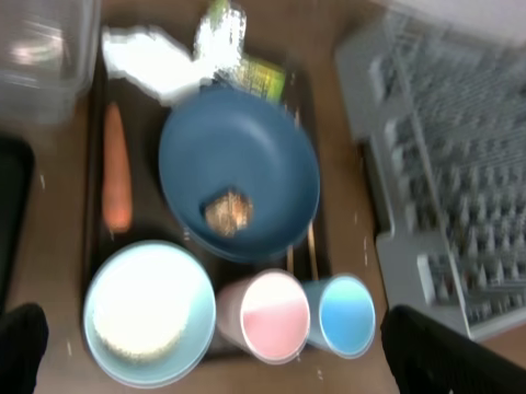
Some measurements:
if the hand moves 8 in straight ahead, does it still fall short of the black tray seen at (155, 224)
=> yes
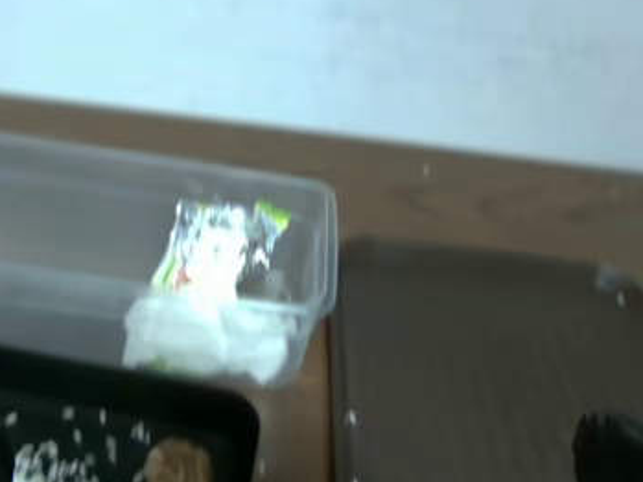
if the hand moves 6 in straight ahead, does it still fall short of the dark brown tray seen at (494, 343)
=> yes
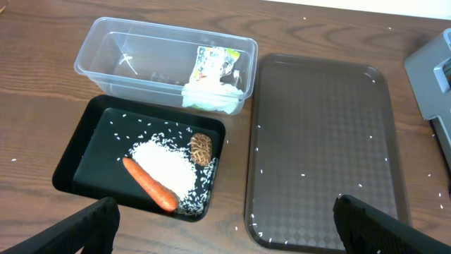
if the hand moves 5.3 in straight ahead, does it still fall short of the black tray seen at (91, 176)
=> yes
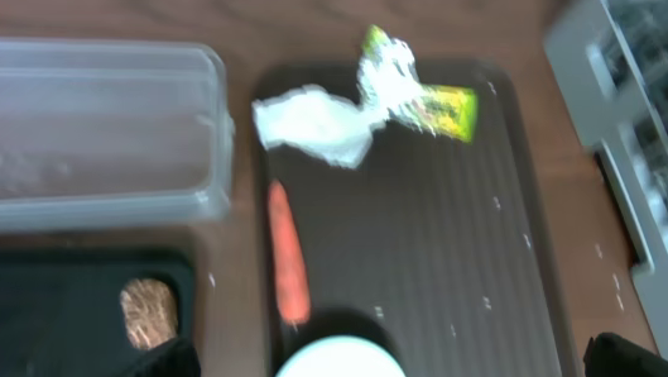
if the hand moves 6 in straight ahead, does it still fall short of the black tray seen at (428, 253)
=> yes
